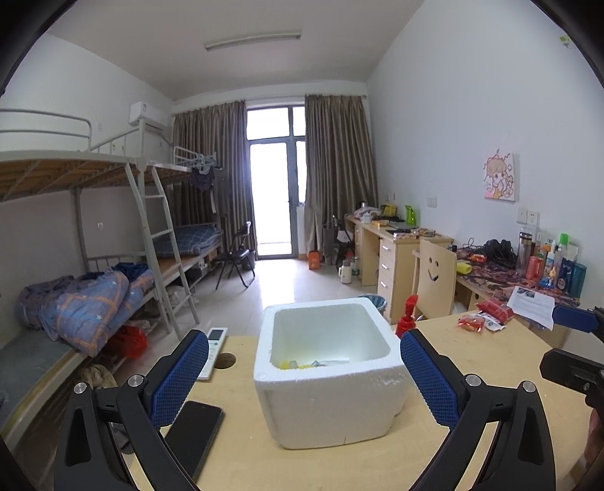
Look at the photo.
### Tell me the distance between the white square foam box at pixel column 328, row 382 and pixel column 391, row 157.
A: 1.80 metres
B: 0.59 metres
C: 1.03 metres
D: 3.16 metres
D

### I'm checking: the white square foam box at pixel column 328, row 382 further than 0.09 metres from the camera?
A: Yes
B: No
A

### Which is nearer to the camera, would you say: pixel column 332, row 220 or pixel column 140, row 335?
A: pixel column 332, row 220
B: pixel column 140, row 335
B

